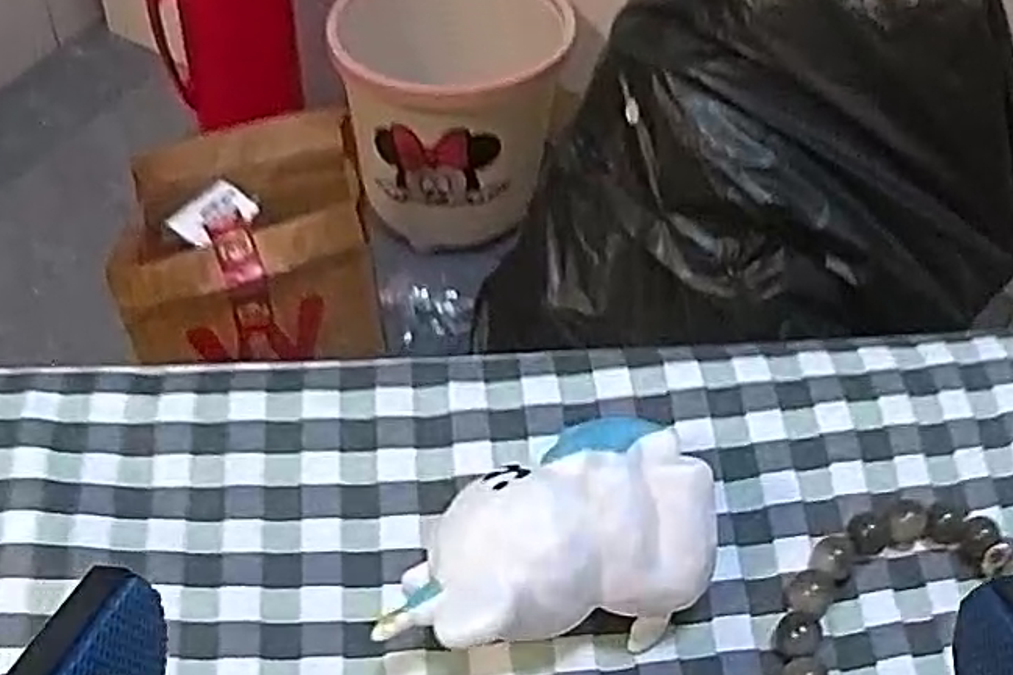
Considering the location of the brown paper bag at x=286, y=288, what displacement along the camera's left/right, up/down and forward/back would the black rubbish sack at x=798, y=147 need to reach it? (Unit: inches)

14.9 inches to the left, 4.2 inches down and 0.9 inches back

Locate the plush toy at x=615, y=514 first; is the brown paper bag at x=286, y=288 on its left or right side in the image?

Left

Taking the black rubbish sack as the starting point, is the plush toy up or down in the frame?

Down

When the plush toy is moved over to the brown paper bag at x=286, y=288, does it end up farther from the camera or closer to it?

Farther

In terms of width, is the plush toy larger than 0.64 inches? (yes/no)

Yes

